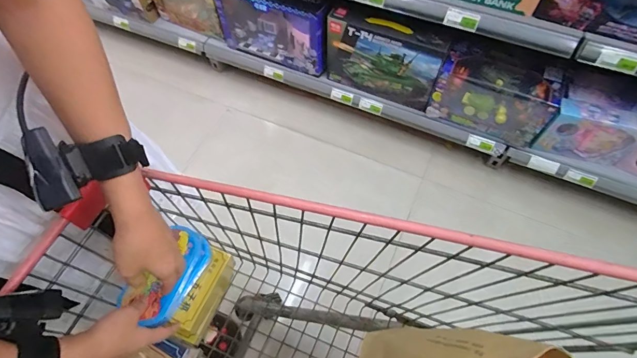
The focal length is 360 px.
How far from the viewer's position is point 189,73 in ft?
4.93

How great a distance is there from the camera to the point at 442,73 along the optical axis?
3.386ft

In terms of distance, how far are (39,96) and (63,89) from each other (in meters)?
0.11

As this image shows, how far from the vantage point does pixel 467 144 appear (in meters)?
1.18

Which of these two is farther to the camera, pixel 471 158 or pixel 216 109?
pixel 216 109

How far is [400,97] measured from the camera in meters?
1.20

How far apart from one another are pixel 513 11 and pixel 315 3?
55.0 centimetres

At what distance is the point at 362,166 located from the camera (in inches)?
51.97

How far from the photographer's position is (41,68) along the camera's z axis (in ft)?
0.94

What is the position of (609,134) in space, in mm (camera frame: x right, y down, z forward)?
(794, -121, 987)

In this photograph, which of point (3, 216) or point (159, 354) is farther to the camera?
point (159, 354)

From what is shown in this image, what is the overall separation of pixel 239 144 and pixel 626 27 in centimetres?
119.3

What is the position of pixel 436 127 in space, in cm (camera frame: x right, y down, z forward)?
(38.9, -16.9, 118.8)

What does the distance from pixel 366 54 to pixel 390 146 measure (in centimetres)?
35.1

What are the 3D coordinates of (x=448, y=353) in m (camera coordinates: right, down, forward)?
(0.128, 0.171, 0.354)

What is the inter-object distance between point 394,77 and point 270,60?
1.515 feet

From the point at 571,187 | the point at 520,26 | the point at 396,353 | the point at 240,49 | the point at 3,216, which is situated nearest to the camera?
the point at 3,216

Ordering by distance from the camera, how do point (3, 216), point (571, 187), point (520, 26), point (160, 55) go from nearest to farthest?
1. point (3, 216)
2. point (520, 26)
3. point (571, 187)
4. point (160, 55)

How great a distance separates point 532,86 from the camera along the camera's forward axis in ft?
3.30

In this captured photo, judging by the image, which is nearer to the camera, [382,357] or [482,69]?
[382,357]

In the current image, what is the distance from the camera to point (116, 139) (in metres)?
0.32

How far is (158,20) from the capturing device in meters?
1.42

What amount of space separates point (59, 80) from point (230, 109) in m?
1.18
